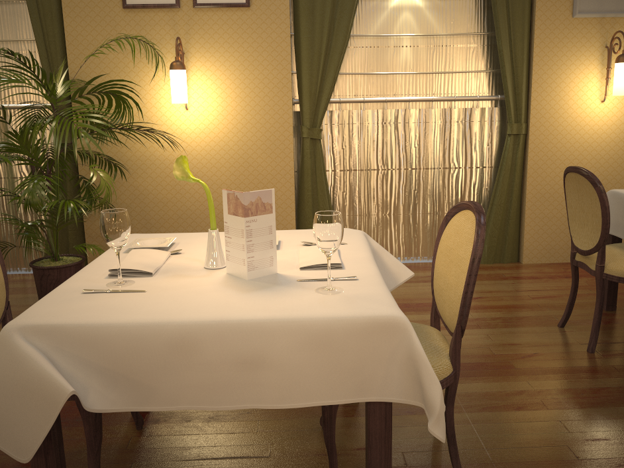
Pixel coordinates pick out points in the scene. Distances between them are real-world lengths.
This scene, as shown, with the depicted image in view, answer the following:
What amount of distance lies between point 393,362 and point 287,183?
3163 mm

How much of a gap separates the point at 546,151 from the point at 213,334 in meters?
3.83

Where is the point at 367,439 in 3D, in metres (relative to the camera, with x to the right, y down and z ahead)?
(0.15, 0.56, 1.62)

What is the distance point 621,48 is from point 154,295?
4226mm

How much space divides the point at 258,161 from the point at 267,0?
1177mm

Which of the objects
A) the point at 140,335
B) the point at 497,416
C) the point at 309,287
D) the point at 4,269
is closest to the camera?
the point at 140,335

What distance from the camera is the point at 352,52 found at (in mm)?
4611

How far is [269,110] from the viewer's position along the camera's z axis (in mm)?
4465

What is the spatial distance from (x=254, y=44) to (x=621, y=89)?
2.69 m

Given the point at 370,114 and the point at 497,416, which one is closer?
the point at 497,416

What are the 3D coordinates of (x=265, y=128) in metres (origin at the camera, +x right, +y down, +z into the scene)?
(-0.36, -0.81, 4.49)

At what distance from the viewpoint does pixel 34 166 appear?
156 inches

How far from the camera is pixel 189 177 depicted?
1936mm

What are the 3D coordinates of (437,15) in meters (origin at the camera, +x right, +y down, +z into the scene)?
(0.98, -1.71, 4.56)

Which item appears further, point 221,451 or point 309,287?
point 221,451

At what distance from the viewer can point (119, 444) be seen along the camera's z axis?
7.61 ft

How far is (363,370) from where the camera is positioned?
154cm

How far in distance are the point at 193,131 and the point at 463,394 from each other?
2.86 meters

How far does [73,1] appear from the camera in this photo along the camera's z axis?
427 cm

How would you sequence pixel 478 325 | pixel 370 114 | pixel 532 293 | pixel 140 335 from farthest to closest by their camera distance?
pixel 370 114, pixel 532 293, pixel 478 325, pixel 140 335

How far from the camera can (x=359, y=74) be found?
4.65 m

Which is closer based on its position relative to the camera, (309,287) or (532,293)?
(309,287)

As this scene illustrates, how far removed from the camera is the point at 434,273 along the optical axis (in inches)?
86.7
